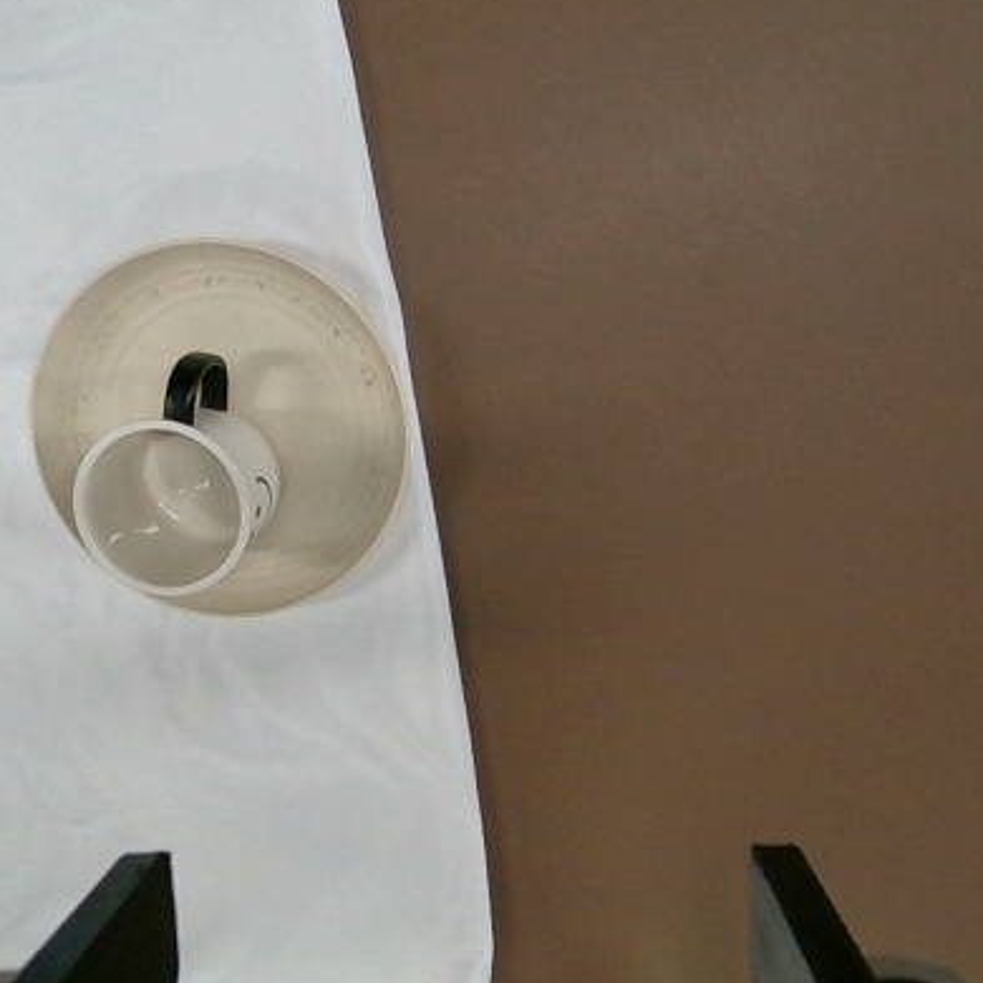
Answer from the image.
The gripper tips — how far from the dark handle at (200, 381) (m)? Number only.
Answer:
0.422
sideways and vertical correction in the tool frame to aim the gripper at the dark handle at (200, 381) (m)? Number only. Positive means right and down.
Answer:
(-0.163, -0.087)
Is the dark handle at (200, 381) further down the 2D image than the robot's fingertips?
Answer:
no
